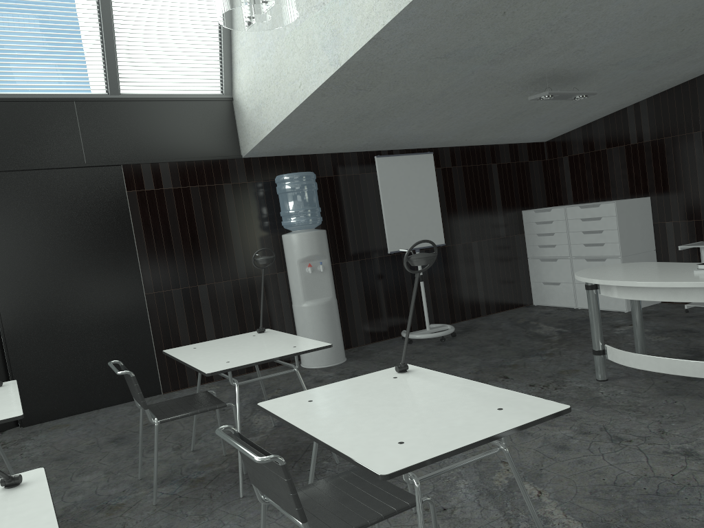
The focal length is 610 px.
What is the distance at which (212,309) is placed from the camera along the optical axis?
18.0 feet

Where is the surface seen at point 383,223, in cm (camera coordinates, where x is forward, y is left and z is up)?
(641, -34, 43)

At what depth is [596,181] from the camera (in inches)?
280

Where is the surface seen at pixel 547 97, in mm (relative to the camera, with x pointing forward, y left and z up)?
(5064, -1625, 1385)

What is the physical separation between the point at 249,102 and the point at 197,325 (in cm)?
202

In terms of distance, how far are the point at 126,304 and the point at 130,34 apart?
225cm

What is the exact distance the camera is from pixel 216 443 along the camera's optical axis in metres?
3.88

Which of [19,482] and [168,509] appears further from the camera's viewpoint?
[168,509]

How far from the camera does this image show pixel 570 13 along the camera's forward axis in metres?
3.86

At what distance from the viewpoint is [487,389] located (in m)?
2.15

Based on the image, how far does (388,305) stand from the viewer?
21.1 ft

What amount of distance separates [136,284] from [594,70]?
14.0 feet

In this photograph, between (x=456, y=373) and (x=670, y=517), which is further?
(x=456, y=373)

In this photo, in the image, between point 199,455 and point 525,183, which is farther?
point 525,183

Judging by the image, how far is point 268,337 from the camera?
3718 mm

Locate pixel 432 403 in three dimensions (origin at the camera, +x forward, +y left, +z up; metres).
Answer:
(2.07, -0.27, -0.47)

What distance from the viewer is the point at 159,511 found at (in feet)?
9.91

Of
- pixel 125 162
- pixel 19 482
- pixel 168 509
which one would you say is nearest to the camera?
pixel 19 482

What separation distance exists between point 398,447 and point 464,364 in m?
3.46

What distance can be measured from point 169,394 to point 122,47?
9.66ft

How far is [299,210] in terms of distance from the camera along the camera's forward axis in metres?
5.44

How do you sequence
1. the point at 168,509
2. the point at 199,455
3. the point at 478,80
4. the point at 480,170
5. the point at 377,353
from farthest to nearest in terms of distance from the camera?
the point at 480,170
the point at 377,353
the point at 478,80
the point at 199,455
the point at 168,509

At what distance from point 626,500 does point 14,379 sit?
4.34 meters
